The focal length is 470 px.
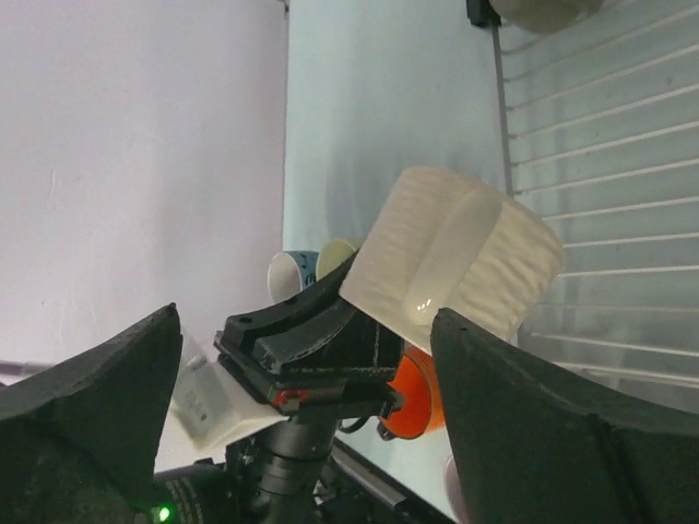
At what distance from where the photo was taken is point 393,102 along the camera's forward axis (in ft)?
1.87

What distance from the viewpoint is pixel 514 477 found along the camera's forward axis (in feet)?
0.30

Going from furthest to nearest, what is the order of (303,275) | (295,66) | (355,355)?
(295,66)
(303,275)
(355,355)

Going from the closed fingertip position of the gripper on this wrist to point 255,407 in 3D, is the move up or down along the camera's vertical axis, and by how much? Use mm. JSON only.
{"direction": "down", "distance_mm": 56}

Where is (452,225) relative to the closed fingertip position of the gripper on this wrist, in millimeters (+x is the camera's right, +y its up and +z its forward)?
(62, 34, 78)

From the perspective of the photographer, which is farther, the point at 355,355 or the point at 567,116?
the point at 567,116

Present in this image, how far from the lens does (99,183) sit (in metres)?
0.66

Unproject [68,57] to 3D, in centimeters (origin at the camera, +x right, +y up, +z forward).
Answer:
(-38.3, 27.9, 60.7)

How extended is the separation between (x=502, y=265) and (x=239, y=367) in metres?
0.15

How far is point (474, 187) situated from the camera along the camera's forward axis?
0.23 meters

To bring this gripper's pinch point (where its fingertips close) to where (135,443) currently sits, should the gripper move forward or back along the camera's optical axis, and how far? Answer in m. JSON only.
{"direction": "back", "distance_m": 0.043}

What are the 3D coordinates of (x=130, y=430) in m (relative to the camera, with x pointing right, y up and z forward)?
(-0.050, -0.038, 0.102)

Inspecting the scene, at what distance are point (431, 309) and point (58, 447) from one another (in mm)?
177

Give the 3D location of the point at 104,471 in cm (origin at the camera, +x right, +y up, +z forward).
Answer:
(-4.9, -4.2, 8.9)

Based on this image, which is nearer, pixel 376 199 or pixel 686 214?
pixel 686 214

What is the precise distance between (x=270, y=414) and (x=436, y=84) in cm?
41.7

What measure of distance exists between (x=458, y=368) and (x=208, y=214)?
2.321ft

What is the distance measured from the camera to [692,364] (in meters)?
0.36

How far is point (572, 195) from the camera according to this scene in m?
0.42

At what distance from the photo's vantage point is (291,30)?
72.7 centimetres

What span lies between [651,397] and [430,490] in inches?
11.09

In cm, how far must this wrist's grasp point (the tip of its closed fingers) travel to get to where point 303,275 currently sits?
41.7

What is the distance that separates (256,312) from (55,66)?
0.55 m

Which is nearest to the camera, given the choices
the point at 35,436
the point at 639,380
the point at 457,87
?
the point at 35,436

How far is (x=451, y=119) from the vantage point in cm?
51.0

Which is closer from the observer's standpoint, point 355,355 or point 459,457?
point 459,457

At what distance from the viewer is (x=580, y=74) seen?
0.41m
